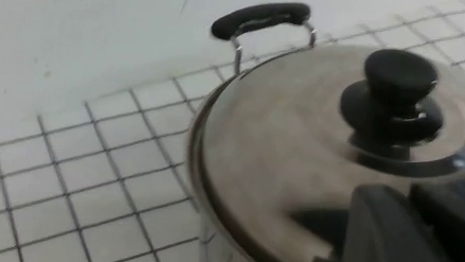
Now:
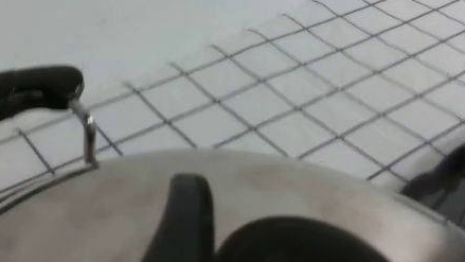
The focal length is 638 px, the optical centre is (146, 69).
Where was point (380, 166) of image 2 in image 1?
out of view
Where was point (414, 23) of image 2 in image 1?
out of view
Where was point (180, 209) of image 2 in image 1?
on the gripper
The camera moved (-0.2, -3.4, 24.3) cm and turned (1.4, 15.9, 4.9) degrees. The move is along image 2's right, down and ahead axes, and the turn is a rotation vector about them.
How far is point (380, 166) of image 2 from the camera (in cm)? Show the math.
Match in image 1: out of view, so can't triangulate
Estimated depth ≈ 49.0 cm
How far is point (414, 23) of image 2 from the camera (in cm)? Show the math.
Match in image 1: out of view, so can't triangulate
Estimated depth ≈ 69.9 cm
